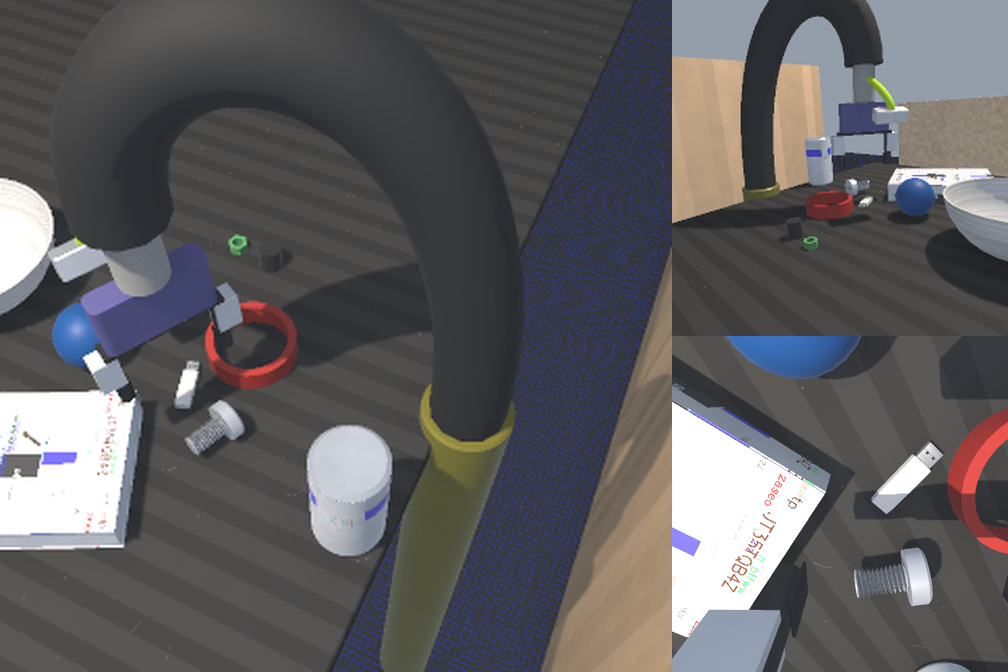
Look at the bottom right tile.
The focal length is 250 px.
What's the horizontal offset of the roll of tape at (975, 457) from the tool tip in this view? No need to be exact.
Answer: It's 4 cm right.
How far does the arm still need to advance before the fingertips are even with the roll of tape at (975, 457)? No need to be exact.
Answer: 5 cm or so.
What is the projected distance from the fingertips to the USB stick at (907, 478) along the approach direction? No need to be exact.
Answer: Still 7 cm.
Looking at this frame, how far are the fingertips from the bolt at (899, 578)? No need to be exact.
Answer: I'd put it at 6 cm.
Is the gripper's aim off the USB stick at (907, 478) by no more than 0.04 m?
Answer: Yes.
